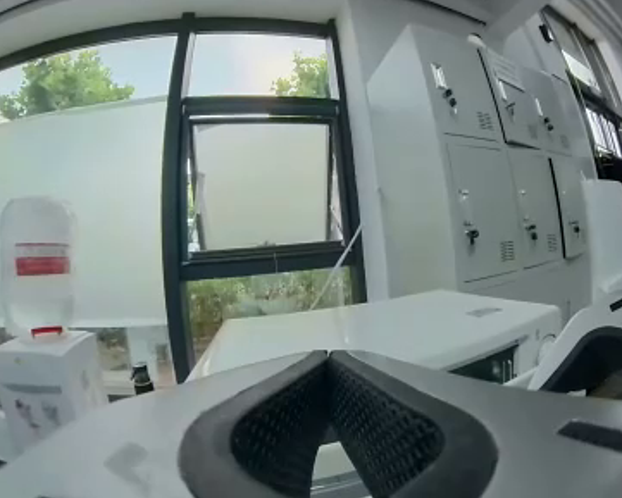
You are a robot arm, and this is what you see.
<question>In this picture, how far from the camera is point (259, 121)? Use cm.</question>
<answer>Approx. 133.5cm</answer>
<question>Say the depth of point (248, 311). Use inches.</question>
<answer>Approx. 52.9in</answer>
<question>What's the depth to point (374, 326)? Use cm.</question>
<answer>Approx. 31.6cm</answer>
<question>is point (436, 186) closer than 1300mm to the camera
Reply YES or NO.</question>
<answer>YES</answer>
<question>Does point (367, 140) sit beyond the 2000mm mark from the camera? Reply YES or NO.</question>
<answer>NO</answer>
